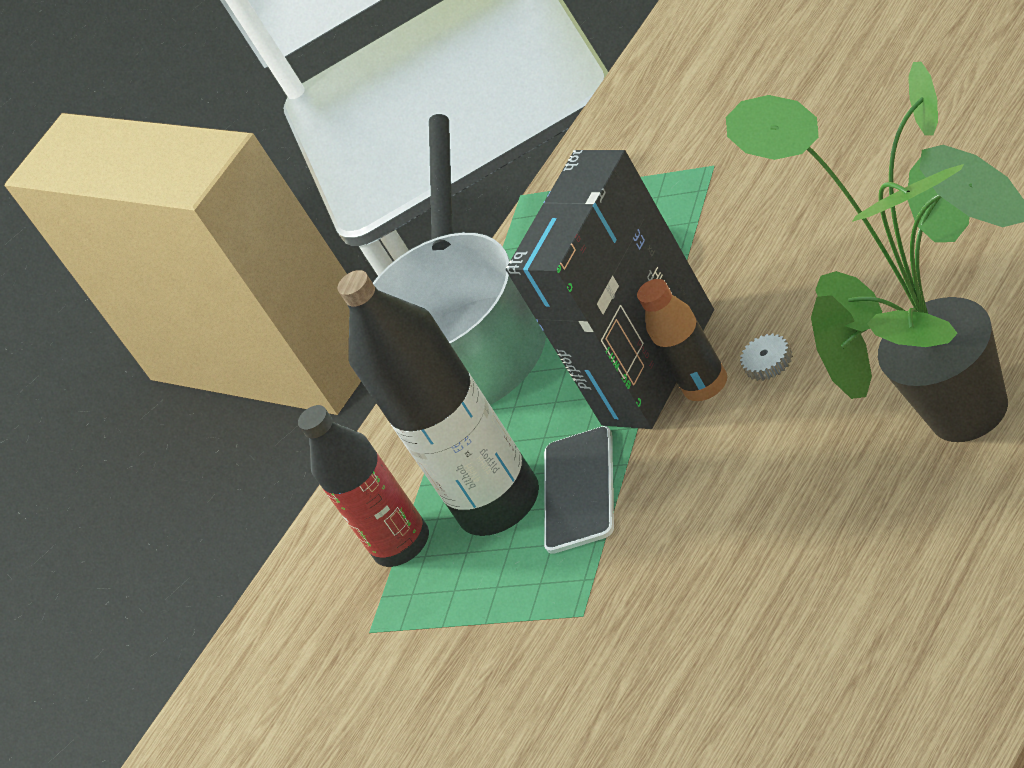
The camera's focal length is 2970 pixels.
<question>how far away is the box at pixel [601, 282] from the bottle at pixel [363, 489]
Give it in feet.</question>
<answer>1.0 feet</answer>
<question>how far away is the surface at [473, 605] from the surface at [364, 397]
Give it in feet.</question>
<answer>6.1 feet</answer>
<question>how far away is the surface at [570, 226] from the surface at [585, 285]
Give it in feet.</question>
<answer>0.2 feet</answer>
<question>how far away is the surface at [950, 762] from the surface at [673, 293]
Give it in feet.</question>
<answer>2.1 feet</answer>
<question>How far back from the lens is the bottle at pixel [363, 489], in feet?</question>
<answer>9.2 feet</answer>
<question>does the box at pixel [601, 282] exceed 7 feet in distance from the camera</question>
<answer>yep</answer>
